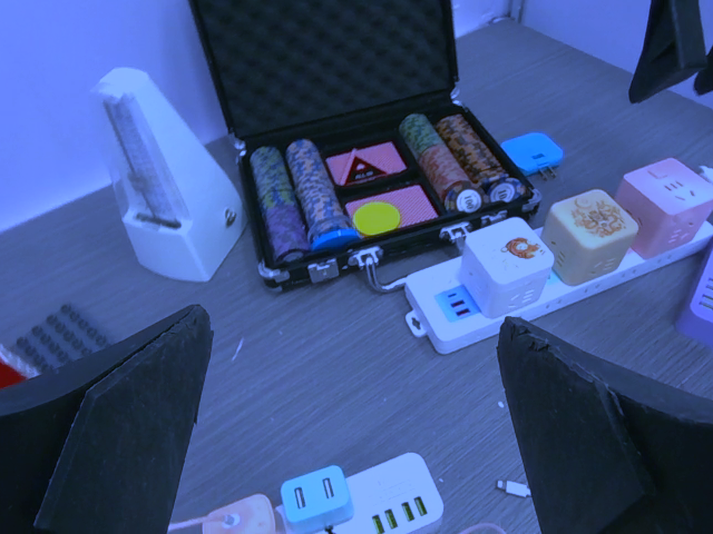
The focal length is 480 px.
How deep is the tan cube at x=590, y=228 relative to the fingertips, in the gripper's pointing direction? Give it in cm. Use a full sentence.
The forward offset of the tan cube at x=590, y=228 from the gripper's fingertips along the tool axis is 19.9 cm.

